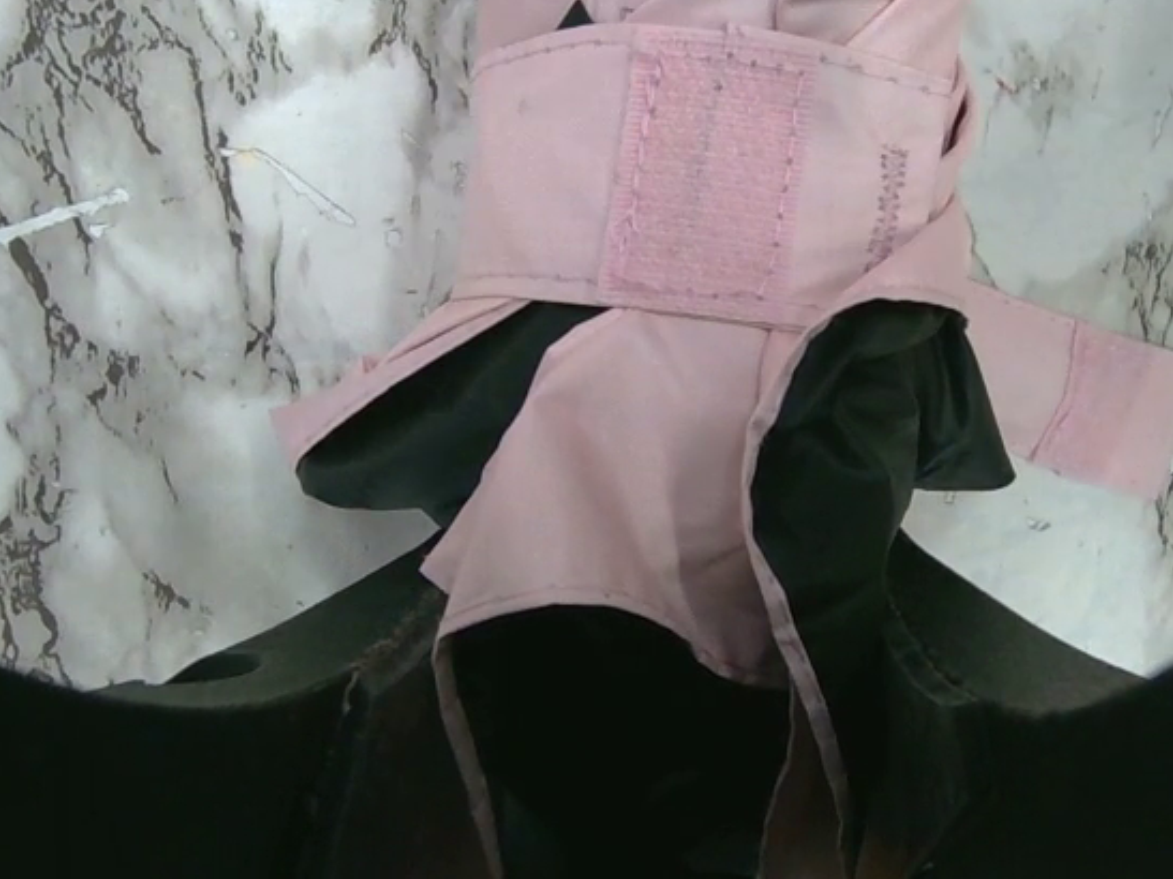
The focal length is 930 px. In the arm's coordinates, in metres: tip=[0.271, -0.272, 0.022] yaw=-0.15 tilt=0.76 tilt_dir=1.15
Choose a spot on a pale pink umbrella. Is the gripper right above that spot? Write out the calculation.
Pale pink umbrella: pixel (723, 133)
Where the gripper would land: (677, 491)
Gap right in the picture ≈ -0.007 m, ignoring height (the point only appears right of the landing spot because of the viewpoint)
Gap up in the picture ≈ 0.051 m
Picture right, in the arm's axes = (cos(yaw), sin(yaw)) = (cos(-0.15), sin(-0.15)) = (0.989, -0.149)
Picture up, in the arm's axes = (-sin(yaw), cos(yaw)) = (0.149, 0.989)
Move = gap right · picture right + gap up · picture up = -0.007 · (0.989, -0.149) + 0.051 · (0.149, 0.989) = (0.001, 0.051) m
Goal = tip + move = (0.271, -0.272) + (0.001, 0.051) = (0.272, -0.221) m
Distance to move = √(0.001² + 0.051²) = 0.051 m
Lined up (within 0.02 m)? 0.051 ≥ 0.02, so no
